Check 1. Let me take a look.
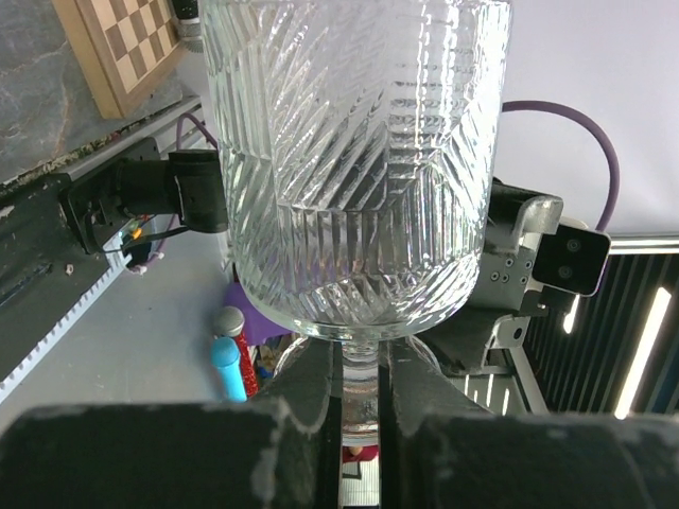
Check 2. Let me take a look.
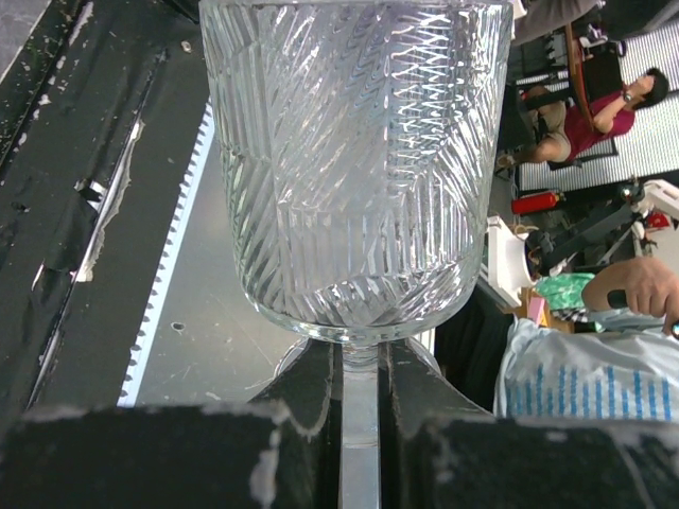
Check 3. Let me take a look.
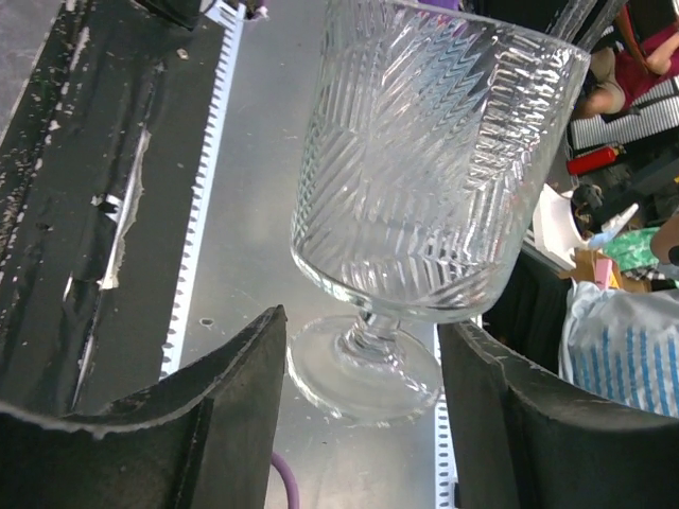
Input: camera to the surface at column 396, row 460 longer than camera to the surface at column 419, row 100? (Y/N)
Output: Y
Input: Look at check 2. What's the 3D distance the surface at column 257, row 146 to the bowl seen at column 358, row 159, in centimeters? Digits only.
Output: 2.0
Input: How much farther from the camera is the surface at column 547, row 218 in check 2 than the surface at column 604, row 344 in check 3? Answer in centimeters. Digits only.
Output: 337.7
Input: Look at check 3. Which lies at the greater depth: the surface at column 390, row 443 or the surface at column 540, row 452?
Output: surface at column 390, row 443
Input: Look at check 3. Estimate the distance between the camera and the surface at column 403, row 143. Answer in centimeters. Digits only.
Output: 10.4
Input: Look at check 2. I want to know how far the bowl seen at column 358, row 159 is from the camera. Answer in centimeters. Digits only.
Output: 8.4
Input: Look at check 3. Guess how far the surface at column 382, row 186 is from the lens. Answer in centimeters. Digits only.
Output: 10.9
